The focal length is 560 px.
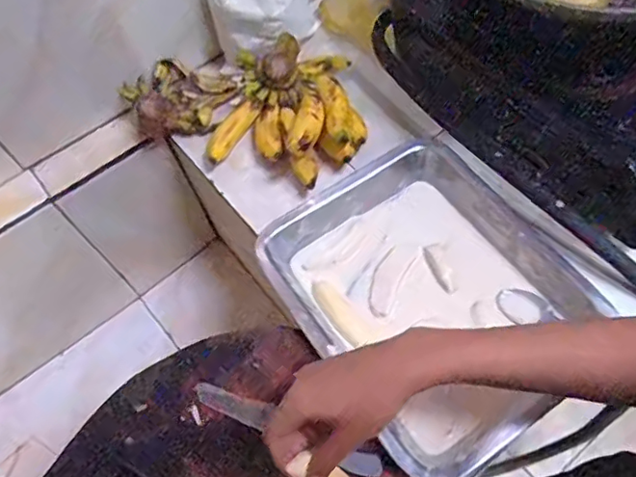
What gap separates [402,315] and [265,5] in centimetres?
39.7

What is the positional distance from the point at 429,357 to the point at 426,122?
35.4cm

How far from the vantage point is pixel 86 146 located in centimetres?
71.1

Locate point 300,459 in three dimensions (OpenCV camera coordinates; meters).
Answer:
(-0.013, 0.159, 0.399)

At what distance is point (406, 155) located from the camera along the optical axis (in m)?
0.603

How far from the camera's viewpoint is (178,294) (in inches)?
35.65

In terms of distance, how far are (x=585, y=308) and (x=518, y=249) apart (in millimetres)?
83

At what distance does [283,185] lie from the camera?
65.6cm

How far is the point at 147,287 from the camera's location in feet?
2.915

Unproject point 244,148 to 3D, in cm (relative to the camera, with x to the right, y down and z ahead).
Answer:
(-8.9, -10.8, 68.2)

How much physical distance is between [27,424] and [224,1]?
641mm

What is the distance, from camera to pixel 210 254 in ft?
2.993

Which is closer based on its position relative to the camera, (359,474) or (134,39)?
(359,474)

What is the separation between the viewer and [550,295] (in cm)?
53.4

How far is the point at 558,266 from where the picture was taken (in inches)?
20.45

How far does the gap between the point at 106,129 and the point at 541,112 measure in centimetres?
51.2

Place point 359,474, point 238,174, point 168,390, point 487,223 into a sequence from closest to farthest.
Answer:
point 359,474 → point 168,390 → point 487,223 → point 238,174

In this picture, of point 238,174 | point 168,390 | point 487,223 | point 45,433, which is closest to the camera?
point 168,390

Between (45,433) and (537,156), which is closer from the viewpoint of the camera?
(537,156)

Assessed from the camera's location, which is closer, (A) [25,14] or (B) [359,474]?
(B) [359,474]

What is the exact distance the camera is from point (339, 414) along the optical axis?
1.217 ft

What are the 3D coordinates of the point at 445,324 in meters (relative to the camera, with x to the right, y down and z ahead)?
(0.126, 0.085, 0.547)

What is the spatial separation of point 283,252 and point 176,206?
342 millimetres
